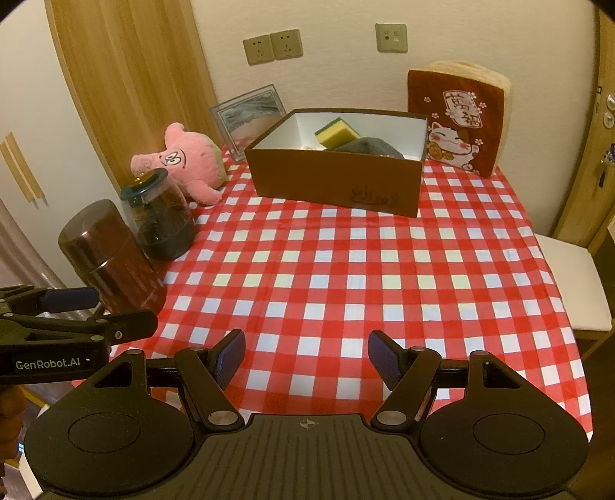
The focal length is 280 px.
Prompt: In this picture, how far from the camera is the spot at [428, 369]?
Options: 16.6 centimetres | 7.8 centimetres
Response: 7.8 centimetres

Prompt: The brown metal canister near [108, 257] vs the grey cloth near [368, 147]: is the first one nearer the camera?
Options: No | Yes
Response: Yes

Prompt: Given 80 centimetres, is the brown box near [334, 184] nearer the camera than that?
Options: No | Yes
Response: Yes

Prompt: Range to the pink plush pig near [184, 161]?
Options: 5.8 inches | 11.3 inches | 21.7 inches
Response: 21.7 inches

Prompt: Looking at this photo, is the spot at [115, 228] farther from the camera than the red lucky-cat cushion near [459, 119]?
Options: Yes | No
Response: No

